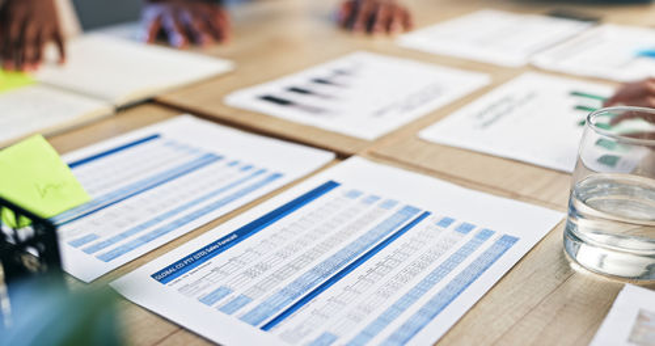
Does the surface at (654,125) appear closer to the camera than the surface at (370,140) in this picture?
Yes
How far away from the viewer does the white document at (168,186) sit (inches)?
Approximately 33.7in
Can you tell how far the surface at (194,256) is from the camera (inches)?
Approximately 29.7in
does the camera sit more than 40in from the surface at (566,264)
No
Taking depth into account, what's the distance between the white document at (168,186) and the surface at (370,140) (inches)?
Approximately 7.8in
